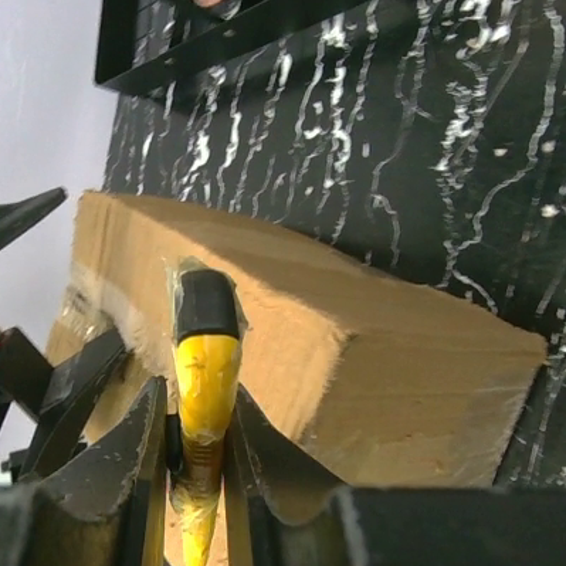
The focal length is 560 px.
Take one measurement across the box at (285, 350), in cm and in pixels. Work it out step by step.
Real size ≈ 28.8 cm
Opposite edges: (64, 306), (523, 398)
Apparent size = √((523 - 64)² + (398 - 306)²) = 468 px
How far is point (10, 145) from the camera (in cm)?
76.3
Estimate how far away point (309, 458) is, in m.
0.092
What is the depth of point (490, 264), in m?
0.328
